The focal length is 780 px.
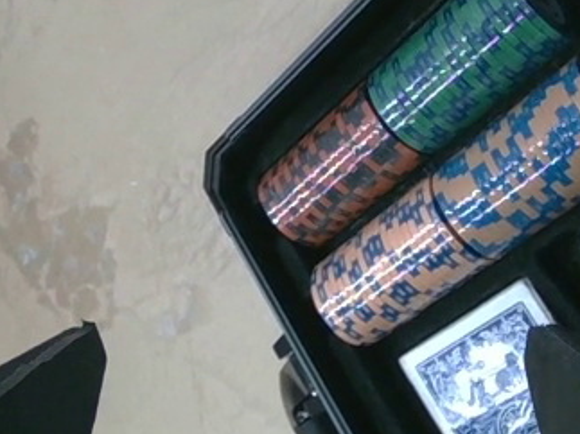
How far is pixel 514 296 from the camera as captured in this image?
0.931 ft

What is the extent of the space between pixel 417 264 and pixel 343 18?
9.4cm

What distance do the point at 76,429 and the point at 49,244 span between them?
0.391 m

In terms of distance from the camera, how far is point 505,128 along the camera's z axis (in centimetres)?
25.8

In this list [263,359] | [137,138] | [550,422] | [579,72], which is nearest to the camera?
[550,422]

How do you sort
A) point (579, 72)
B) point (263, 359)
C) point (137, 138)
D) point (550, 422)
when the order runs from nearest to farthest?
point (550, 422), point (579, 72), point (263, 359), point (137, 138)

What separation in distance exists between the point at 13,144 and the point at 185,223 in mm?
165

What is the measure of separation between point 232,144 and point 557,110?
138mm

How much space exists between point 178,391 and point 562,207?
0.262 metres

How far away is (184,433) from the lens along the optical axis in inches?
17.63

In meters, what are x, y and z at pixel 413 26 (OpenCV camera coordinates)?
(0.046, -0.071, 0.282)

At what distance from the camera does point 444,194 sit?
27.3cm

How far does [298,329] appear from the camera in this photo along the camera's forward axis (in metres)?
0.319

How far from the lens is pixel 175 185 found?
1.396ft

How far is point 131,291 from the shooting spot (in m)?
0.461

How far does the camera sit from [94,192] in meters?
0.470

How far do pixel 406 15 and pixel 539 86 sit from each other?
5.9 centimetres

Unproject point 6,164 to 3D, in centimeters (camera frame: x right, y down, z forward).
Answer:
(-18.8, -3.6, 52.6)

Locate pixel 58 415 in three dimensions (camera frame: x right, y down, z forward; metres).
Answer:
(-0.035, 0.030, 0.123)

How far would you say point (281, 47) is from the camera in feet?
1.207

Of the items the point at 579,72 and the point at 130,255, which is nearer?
the point at 579,72

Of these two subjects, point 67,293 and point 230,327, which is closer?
point 230,327
